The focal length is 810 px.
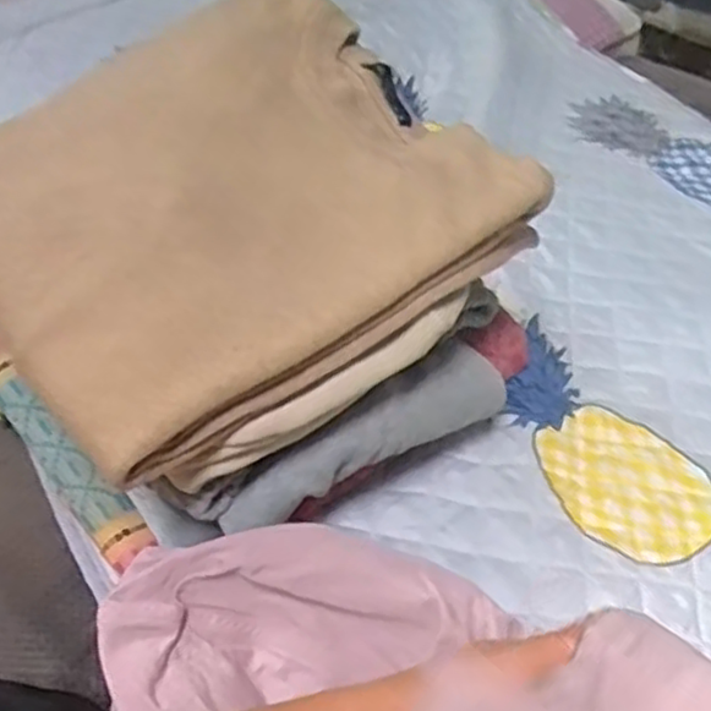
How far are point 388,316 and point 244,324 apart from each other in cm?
8.4

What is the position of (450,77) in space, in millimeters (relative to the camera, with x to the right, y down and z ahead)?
(122, -354, 1066)

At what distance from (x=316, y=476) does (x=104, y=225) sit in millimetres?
192

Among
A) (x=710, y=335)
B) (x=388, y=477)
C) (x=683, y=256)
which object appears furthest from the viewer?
(x=683, y=256)

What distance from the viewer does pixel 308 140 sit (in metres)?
0.50

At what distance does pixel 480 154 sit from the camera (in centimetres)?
50.9

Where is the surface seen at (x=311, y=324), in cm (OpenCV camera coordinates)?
(-2.4, -1.6, 43.9)

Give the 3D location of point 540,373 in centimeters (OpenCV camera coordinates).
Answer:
(15.2, 1.5, 66.8)

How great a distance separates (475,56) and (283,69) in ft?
2.06

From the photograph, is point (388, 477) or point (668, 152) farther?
point (668, 152)

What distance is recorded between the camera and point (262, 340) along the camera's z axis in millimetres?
429

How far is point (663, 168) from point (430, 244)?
1.843ft

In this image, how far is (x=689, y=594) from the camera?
0.54 metres

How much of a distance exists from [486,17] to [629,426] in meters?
0.74

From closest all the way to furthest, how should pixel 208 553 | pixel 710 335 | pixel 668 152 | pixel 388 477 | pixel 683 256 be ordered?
pixel 208 553
pixel 388 477
pixel 710 335
pixel 683 256
pixel 668 152

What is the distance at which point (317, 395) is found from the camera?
0.46m

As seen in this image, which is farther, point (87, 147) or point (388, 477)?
point (388, 477)

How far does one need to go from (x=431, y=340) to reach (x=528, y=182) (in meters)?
0.11

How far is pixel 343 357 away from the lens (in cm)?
45.7

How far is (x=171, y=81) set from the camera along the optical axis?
515 millimetres

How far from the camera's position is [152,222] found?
469 mm

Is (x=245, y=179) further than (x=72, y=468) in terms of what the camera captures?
No

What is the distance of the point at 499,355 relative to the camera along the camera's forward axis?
64.5cm
